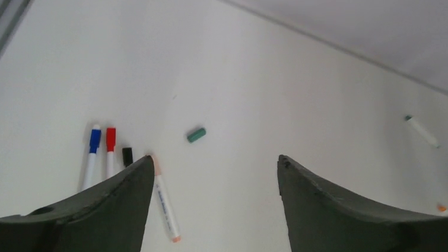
the blue-ended pen located at <91, 159> left or right of hand - left
the black-ended pen located at <127, 156> left or right of hand - left
the green cap located at <196, 134> left or right of hand - left
the red-ended pen located at <110, 155> left or right of hand - left
the orange-tipped pen located at <165, 207> left or right of hand - left
the green cap located at <196, 134> offset from the gripper tips along pointing direction - 6.6 inches
